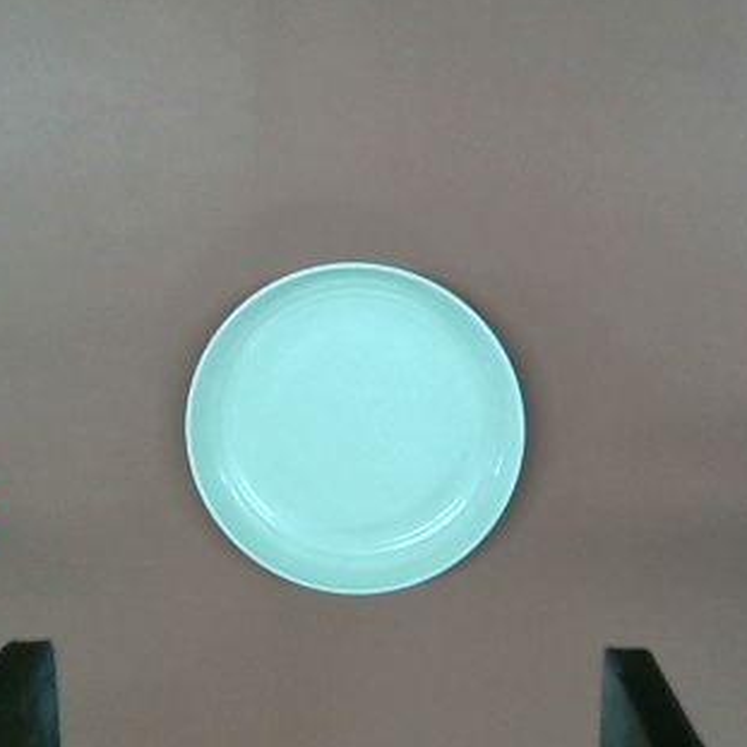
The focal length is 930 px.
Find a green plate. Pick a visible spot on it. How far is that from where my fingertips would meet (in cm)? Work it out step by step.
Where the fingertips would meet: pixel (338, 668), depth ≈ 16.4 cm
Green plate: pixel (359, 431), depth ≈ 56.2 cm
Forward = object depth - fingertip depth = 56.2 - 16.4 = 39.8 cm
Right of the fingertips ≈ -1.4 cm
Down from the fingertips ≈ 0.1 cm
Total distance = sqrt(forward^2 + right^2 + down^2) = sqrt(39.8^2 + (-1.4)^2 + 0.1^2) = 39.8 cm
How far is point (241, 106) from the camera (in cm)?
54.8
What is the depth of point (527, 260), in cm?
55.3
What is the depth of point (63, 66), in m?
0.549
